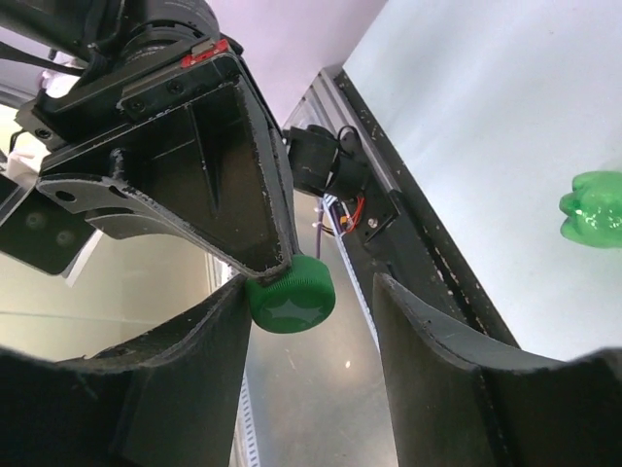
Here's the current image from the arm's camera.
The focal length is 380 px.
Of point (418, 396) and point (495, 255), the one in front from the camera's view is point (418, 396).
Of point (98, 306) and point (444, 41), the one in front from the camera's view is point (444, 41).
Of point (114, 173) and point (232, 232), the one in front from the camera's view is point (232, 232).
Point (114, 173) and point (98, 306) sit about 58.9 in from each other.
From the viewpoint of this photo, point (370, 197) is 22.0 in away.
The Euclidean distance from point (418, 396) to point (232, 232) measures 3.1 in.
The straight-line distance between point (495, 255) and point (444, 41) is 12.4 in.
